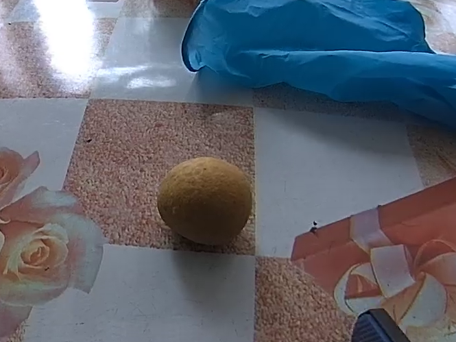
What's the 3D distance the yellowish fruit at (204, 201) to the blue cloth at (257, 25)? [millimeters]
Answer:
90
Determine whether the yellowish fruit at (204, 201) or the blue cloth at (257, 25) is closer to the camera.
Answer:
yellowish fruit
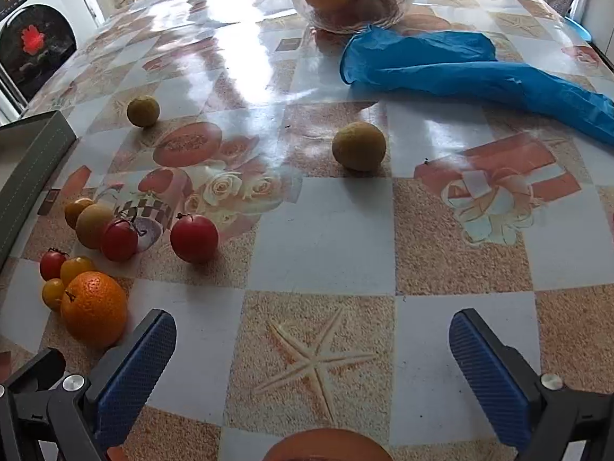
What's the 3D distance the blue cloth at (444, 64) to the red tomato at (193, 236)? [millimeters]
Answer:
179
Determine whether the yellowish round fruit at (359, 145) or the blue cloth at (444, 64) is closer to the camera.
Answer:
yellowish round fruit
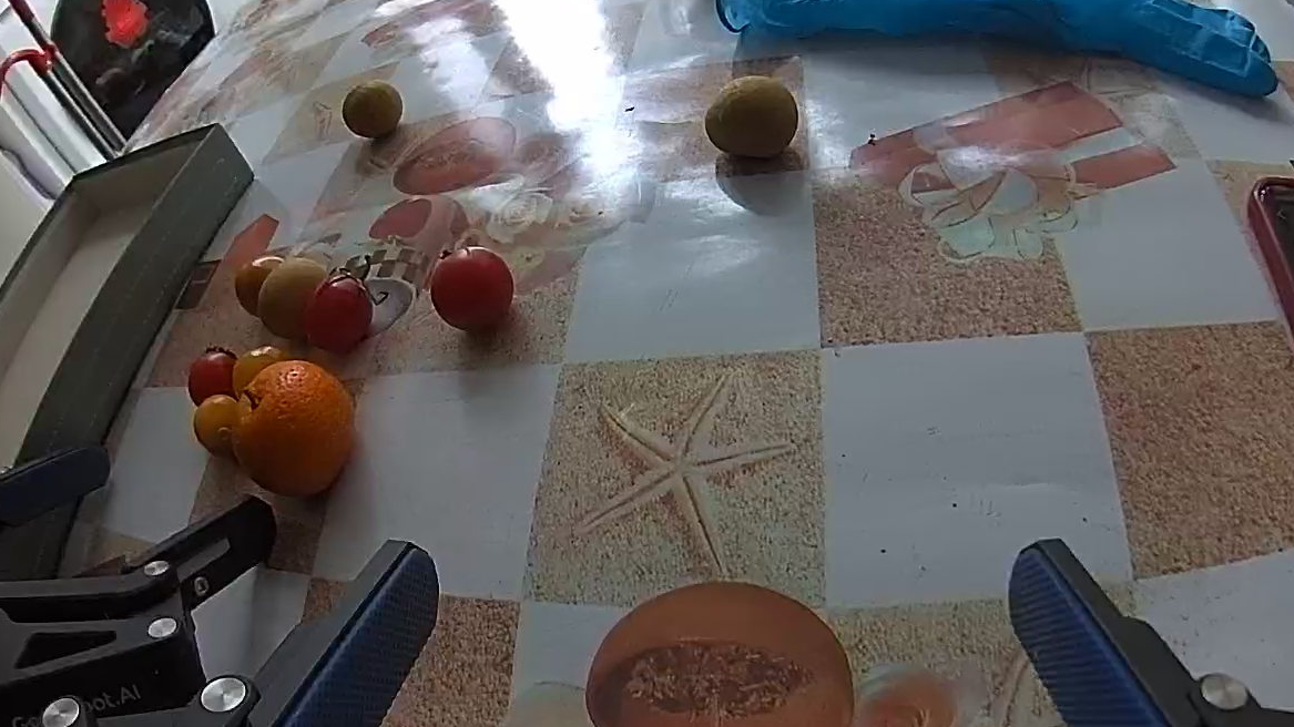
What's the 3D distance the yellowish round fruit at (752, 119) to the red tomato at (469, 284)? [millimeters]
Answer:
91
